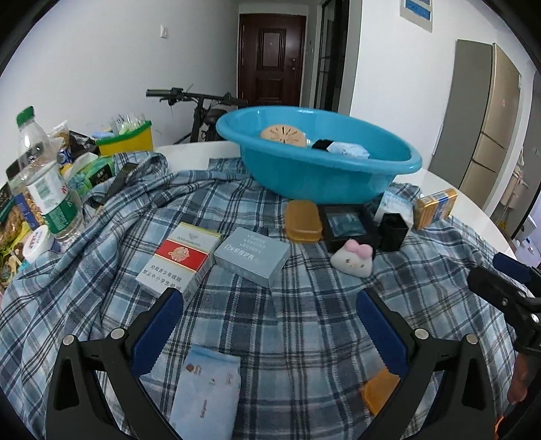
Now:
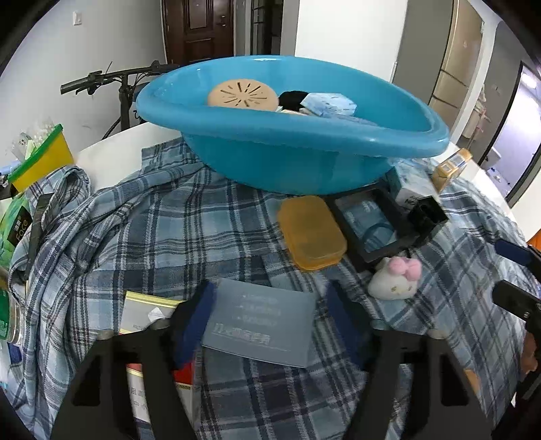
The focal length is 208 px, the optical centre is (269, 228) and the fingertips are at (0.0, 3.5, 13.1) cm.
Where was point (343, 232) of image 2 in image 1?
[322, 222]
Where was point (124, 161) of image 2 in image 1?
[194, 163]
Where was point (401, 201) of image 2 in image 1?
[378, 218]
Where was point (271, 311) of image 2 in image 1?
[261, 246]
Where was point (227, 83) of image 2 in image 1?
[275, 126]
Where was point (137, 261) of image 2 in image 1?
[193, 211]
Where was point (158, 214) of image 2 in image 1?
[213, 193]
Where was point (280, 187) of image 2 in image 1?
[293, 194]
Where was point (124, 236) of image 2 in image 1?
[190, 197]
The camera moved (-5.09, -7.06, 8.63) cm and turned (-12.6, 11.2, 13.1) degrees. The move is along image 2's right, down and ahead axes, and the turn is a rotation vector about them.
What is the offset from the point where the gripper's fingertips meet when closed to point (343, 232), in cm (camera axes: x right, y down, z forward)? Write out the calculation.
Match in image 1: (322, 222)
Lens distortion: small
Without the rotation = (322, 222) rotated by (12.6, -11.2, -13.1) degrees = (274, 169)
Parallax in x = 274 - 343 = -69 px
Pixels from centre = 274 - 269 = 5 px
Depth = (focal length × move right - pixels from centre × move ahead) / parallax = (208 × (-5.09) - 5 × 8.63) / (-69) = (-1058.72 - 43.15) / (-69) = -1101.87 / (-69) = 16.0 cm
Right of the camera ≈ 5.9 cm
Down from the camera ≈ 0.3 cm
From the fingertips = (right, down, depth) - fingertips = (5.9, 0.3, 16.0) - (0.0, 3.5, 13.1) = (5.9, -3.2, 2.9) cm
Is that point where the fingertips would close? no
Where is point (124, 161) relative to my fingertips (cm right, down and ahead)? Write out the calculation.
Match in image 1: (194, 163)
Lens distortion: too large to triangulate
Estimated depth ≈ 23.5 cm
Right of the camera ≈ -21.0 cm
Down from the camera ≈ -9.6 cm
From the fingertips = (right, down, depth) - fingertips = (-21.0, -9.6, 23.5) - (0.0, 3.5, 13.1) = (-21.0, -13.1, 10.4) cm
Is that point where the fingertips would close? no
